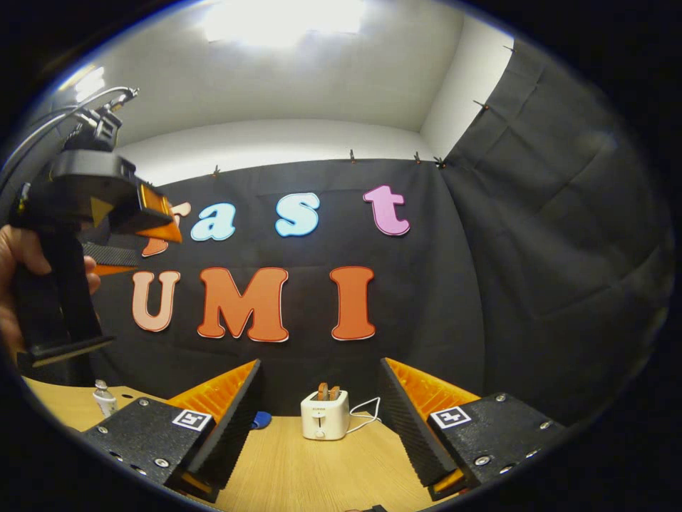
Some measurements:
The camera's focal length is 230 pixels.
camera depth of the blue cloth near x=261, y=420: 21.8 inches
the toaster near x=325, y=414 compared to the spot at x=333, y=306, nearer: the toaster near x=325, y=414
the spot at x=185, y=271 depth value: 32.3 inches
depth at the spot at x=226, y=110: 71.8 inches
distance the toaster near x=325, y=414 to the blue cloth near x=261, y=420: 12.6 inches
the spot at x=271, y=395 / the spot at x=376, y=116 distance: 111.9 inches
